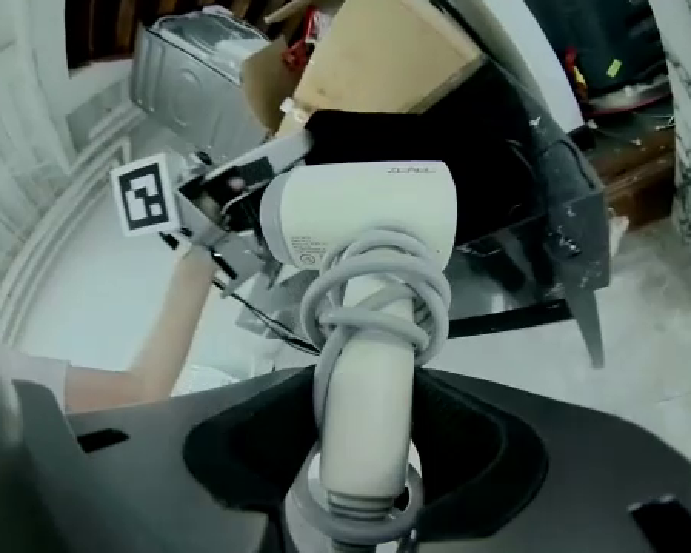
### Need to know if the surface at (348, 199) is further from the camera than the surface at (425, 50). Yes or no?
no

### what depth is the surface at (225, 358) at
roughly 1174 mm

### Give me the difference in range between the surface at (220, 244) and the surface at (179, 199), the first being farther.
roughly 41 mm

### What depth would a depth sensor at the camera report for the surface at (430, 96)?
roughly 431 mm

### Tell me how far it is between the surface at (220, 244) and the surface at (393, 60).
roughly 527 mm

